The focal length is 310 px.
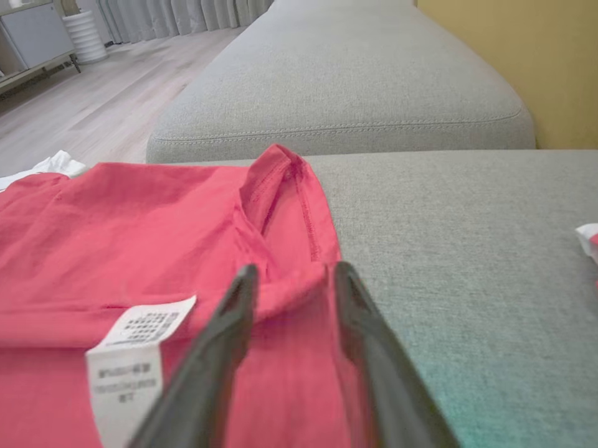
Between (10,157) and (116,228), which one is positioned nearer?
(116,228)

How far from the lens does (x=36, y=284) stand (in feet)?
0.511

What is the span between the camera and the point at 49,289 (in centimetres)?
15.8

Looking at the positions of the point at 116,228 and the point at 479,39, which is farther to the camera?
the point at 479,39

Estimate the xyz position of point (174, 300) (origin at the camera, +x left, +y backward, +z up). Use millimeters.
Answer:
(57, -138, -36)

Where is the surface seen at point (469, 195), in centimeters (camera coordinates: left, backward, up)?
(-10.8, -19.8, 1.8)

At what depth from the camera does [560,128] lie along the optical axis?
0.389m

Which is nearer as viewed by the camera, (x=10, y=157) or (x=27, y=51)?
(x=10, y=157)

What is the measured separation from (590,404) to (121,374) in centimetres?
15.9

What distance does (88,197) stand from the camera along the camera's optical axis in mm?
194

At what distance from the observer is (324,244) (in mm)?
161

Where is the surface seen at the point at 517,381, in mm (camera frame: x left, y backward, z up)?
(-78, -105, -56)

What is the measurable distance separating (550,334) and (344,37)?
63.9cm

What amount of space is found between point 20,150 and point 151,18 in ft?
8.311

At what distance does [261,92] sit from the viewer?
0.454 m

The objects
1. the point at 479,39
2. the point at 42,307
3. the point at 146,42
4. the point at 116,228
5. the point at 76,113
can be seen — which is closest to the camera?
the point at 42,307

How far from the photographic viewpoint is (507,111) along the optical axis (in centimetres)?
39.2

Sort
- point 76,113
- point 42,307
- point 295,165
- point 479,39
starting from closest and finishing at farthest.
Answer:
point 42,307, point 295,165, point 479,39, point 76,113

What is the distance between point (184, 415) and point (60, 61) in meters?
3.370

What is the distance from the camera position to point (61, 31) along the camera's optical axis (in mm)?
2301

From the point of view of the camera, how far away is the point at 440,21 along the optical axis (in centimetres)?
86.1

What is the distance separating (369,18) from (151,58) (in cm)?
239.5

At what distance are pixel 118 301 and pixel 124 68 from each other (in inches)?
111.02
